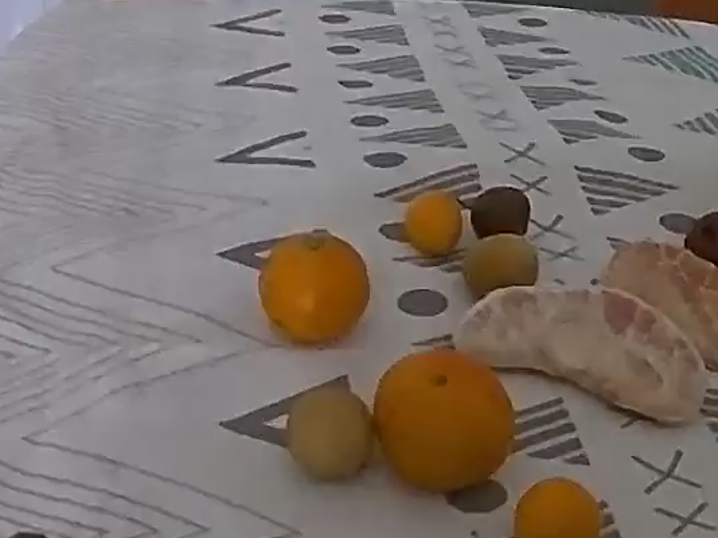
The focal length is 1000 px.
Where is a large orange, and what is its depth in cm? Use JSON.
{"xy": [441, 412], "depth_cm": 28.6}
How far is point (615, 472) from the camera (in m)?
0.310
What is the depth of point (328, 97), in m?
0.504
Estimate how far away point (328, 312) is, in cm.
33.9
